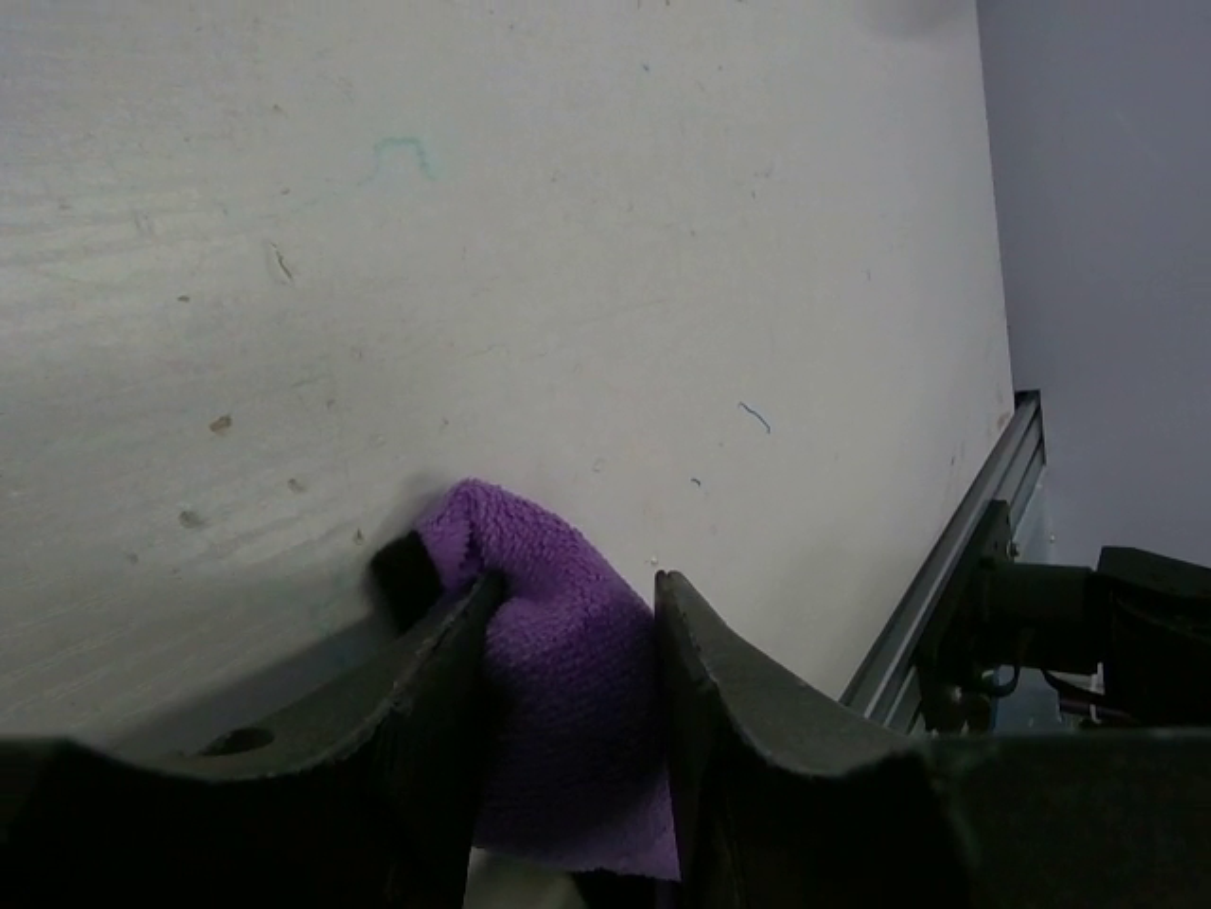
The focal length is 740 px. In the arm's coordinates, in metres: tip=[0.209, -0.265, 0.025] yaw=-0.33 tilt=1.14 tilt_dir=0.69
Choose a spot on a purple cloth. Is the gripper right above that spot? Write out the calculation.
Purple cloth: pixel (578, 781)
Going straight down, the gripper lands at: (577, 582)
Gap right in the picture ≈ -0.015 m
Gap up in the picture ≈ -0.030 m
Picture right, in the arm's axes = (cos(yaw), sin(yaw)) = (cos(-0.33), sin(-0.33)) = (0.946, -0.324)
Picture up, in the arm's axes = (-sin(yaw), cos(yaw)) = (0.324, 0.946)
Move = gap right * picture right + gap up * picture up = -0.015 * (0.946, -0.324) + (-0.030) * (0.324, 0.946) = (-0.024, -0.024) m
Target = tip + move = (0.209, -0.265) + (-0.024, -0.024) = (0.185, -0.289) m
Length of the move = sqrt((-0.024)^2 + (-0.024)^2) = 0.034 m
Lined up (within 0.02 m)? 0.034 >= 0.02, so no
